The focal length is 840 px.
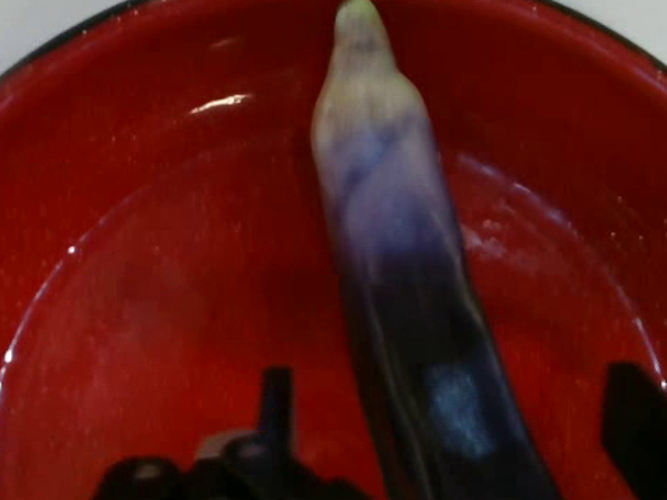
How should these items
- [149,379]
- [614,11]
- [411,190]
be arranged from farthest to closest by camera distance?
[614,11], [149,379], [411,190]

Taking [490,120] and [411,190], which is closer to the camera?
[411,190]

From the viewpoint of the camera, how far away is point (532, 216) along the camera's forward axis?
233 millimetres

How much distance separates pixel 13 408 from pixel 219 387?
53 mm

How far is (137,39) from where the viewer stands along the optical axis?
19.9cm

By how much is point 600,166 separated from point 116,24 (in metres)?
0.127

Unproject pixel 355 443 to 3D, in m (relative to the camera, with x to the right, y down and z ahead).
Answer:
(0.006, 0.051, 0.221)

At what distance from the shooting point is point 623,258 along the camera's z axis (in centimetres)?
22.9

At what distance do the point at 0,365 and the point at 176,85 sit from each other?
0.086m

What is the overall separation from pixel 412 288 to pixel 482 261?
0.046 metres

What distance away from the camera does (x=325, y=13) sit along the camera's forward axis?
8.10 inches

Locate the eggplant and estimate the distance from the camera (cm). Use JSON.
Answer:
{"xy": [398, 211], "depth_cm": 19.3}

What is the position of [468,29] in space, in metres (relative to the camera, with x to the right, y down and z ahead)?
(0.033, -0.054, 0.207)

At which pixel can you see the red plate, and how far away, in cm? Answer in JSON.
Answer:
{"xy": [100, 337], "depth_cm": 22.0}

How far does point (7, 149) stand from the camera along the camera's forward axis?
19.8 cm

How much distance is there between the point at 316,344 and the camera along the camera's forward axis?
22.4 cm

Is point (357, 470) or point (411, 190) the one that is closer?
point (411, 190)

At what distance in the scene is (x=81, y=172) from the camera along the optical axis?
0.215 meters

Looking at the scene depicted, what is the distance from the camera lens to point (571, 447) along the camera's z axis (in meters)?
0.225
